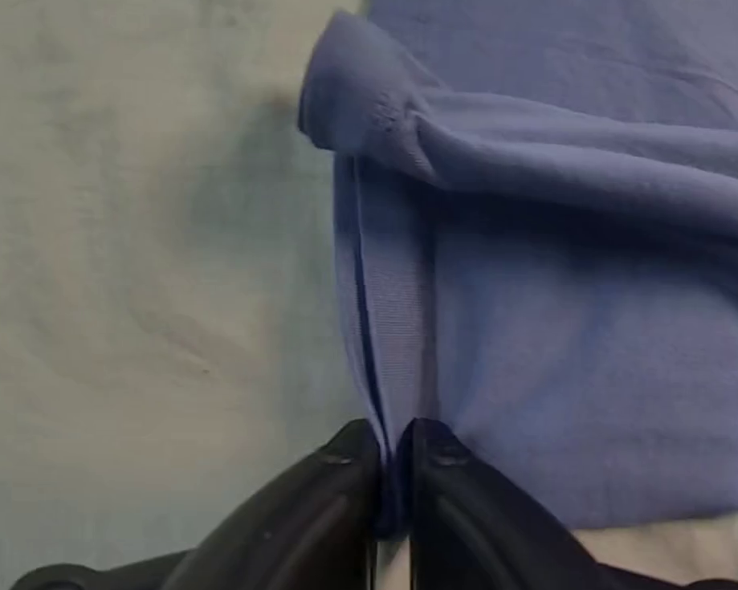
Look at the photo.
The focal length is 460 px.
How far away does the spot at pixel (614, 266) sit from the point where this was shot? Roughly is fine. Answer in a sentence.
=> Relative to the camera, the spot at pixel (614, 266) sits at a depth of 145 mm.
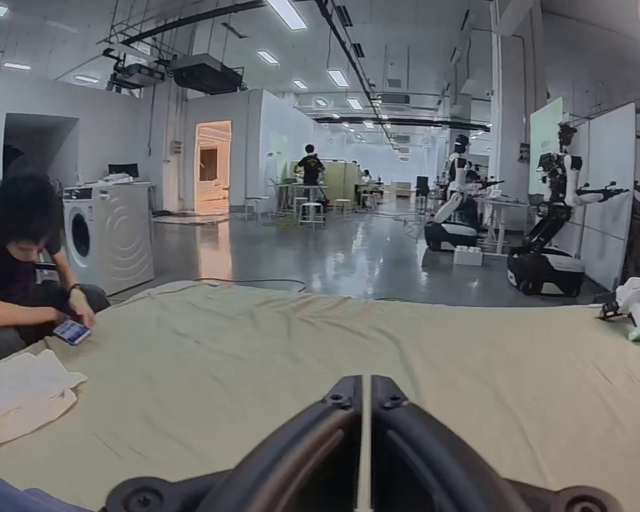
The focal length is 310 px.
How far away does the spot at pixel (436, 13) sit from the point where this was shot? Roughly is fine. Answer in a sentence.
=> Relative to the camera, the spot at pixel (436, 13) sits at a depth of 4992 mm.
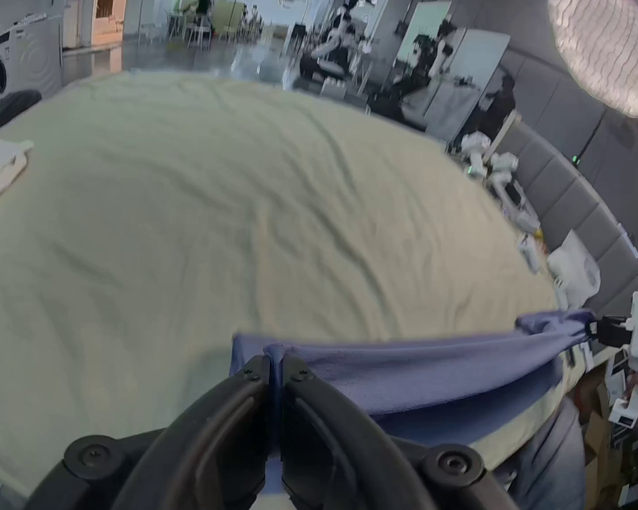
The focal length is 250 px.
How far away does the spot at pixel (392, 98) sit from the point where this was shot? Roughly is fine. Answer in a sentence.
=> Relative to the camera, the spot at pixel (392, 98) sits at a depth of 2349 mm.
